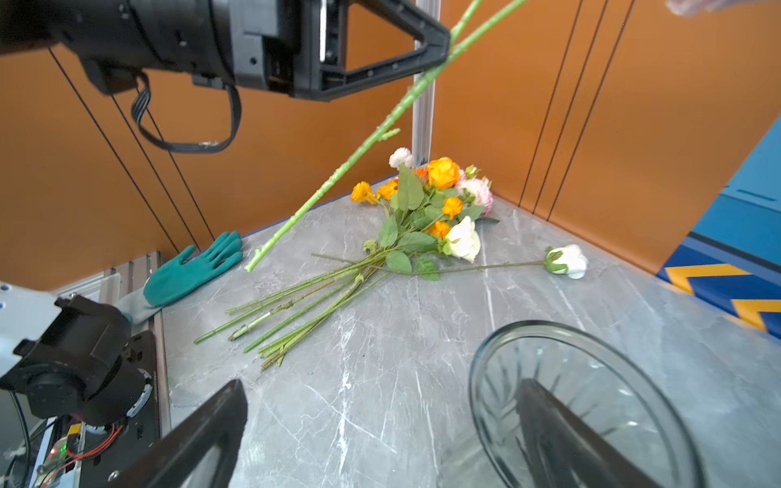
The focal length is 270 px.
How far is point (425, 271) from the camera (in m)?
0.504
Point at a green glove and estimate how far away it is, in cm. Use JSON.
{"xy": [180, 277], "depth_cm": 50.8}
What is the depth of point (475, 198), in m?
0.550
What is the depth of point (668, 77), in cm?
40.6
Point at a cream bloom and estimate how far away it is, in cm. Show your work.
Pixel: (462, 239)
Opposite edges: (457, 256), (471, 219)
Apparent size = √((471 - 457)² + (256 - 219)²) = 40 px
Physical size ≈ 7.0 cm
Depth = focal length × physical size / apparent size = 270 × 7.0 / 40 = 47.2 cm
